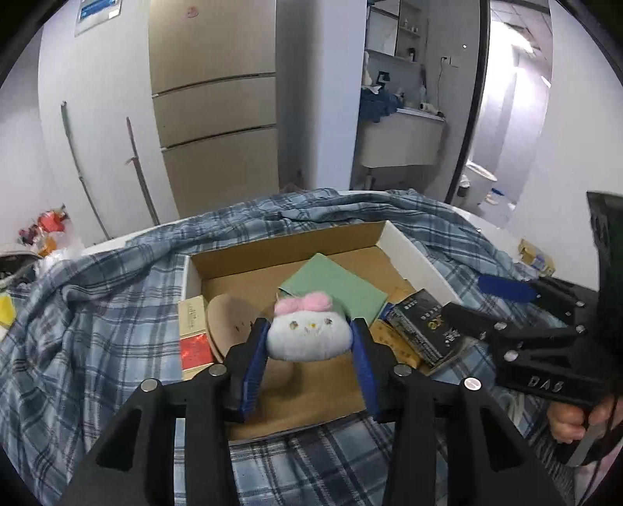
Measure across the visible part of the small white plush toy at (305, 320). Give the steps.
Physical span ≈ 3.2 cm
Opposite edges: (301, 297), (313, 361)
Span in pixels = √((313 − 301)² + (361 − 297)²) = 65 px
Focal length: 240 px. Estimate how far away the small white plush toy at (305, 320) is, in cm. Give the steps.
Depth = focal length × physical span ÷ span in pixels = 240 × 3.2 ÷ 65 = 11.8 cm
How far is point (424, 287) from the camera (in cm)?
24.0
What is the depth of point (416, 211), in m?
0.325
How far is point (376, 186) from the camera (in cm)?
203.1
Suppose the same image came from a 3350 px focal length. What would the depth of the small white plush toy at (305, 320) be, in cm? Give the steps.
Depth = focal length × physical span ÷ span in pixels = 3350 × 3.2 ÷ 65 = 164.9 cm
